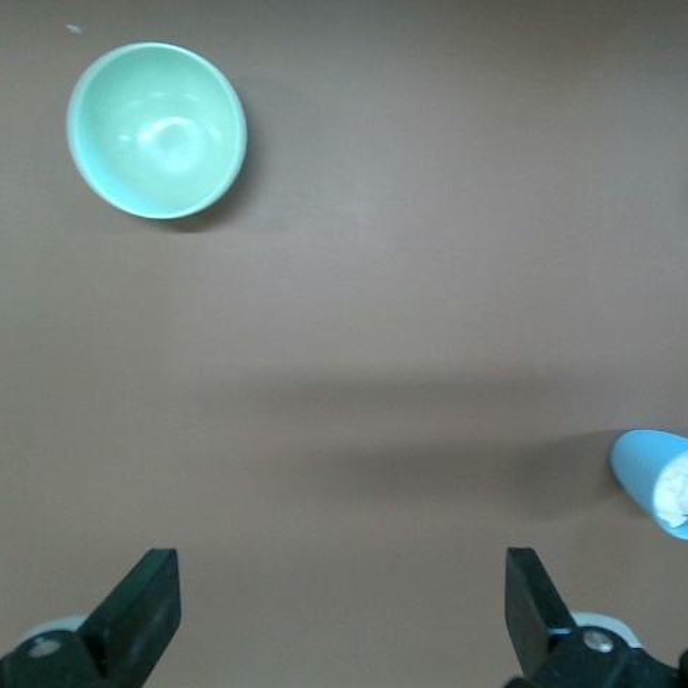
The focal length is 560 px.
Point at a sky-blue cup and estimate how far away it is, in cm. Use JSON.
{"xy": [642, 452], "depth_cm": 49.2}
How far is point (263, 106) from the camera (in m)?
0.49
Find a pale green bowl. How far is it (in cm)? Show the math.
Position in the image: (155, 115)
Opposite edges: (156, 43), (156, 218)
Span in the image = 218 - 43 = 175 px
Real span: about 13.5 cm
Depth = focal length * real span / span in the image = 560 * 13.5 / 175 = 43.2 cm
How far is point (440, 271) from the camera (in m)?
0.52
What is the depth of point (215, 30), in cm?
48.1
